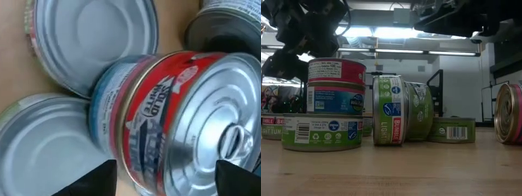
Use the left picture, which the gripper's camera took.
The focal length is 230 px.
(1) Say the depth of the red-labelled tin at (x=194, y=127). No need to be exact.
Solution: approximately 11cm
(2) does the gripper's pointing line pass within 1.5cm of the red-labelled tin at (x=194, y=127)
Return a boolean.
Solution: false
